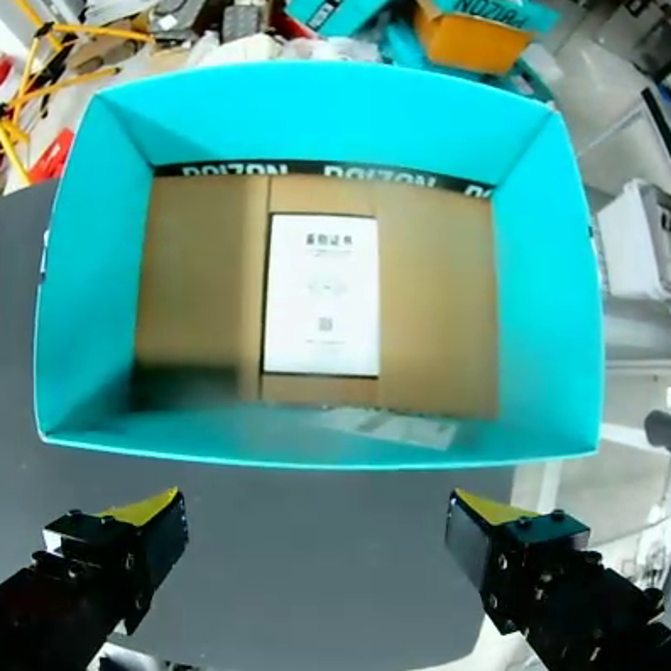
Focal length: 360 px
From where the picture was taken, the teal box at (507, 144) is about 252 mm away.
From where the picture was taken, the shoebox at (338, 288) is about 347 mm away.
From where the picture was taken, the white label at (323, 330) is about 347 mm away.
